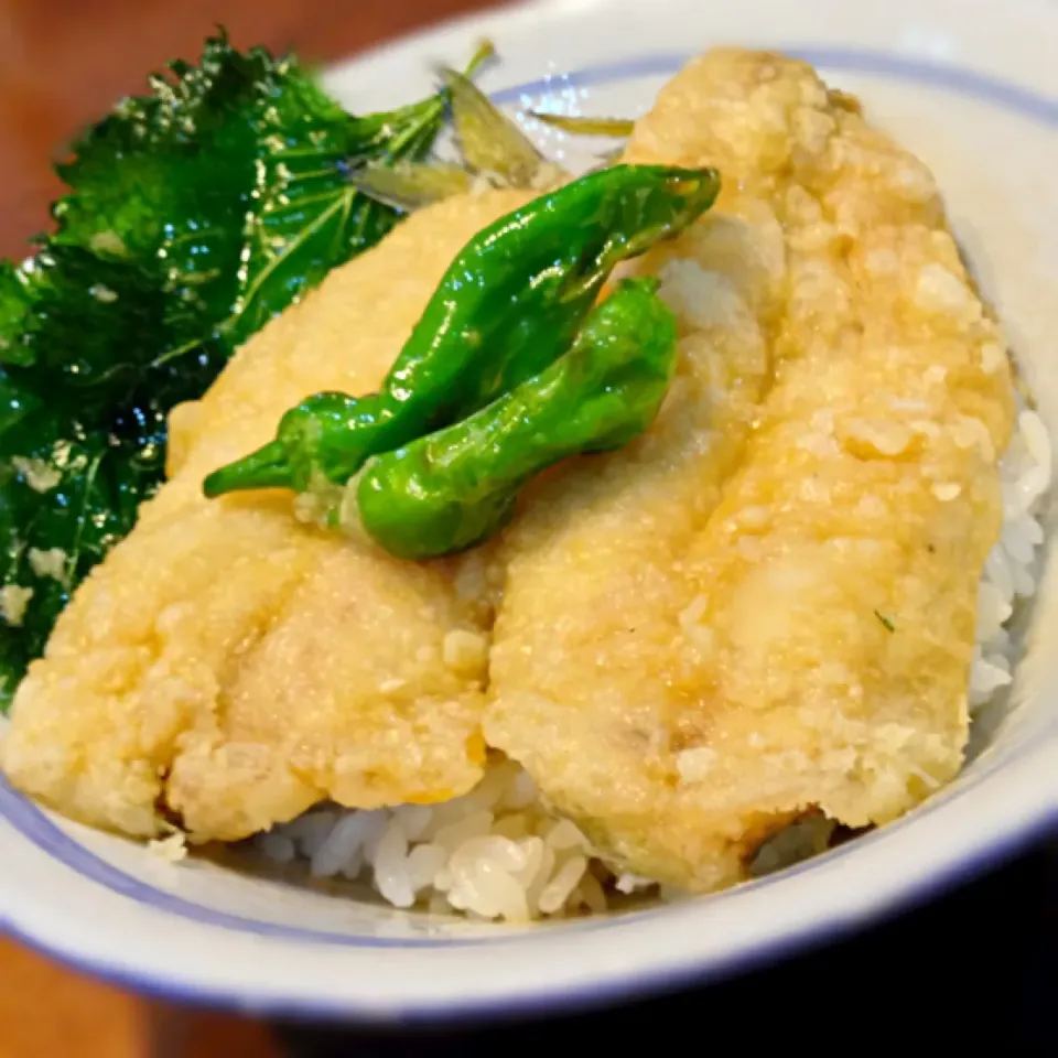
Question: Roughly how long would you say the green vegetable garnish @ column 486, row 324 is?
Answer: 8 cm.

Question: Determine the physical width of the green vegetable garnish @ column 486, row 324.
Answer: 2 cm.

Question: Would a ruler show the fried fish fillet @ column 769, row 506 as wider than 7.5 cm? (Y/N)
Answer: N.

Question: Estimate, in the real 3D scene, the distance from the pepper stem @ column 251, row 472 to the green vegetable garnish @ column 486, row 324.
Answer: 4 cm.

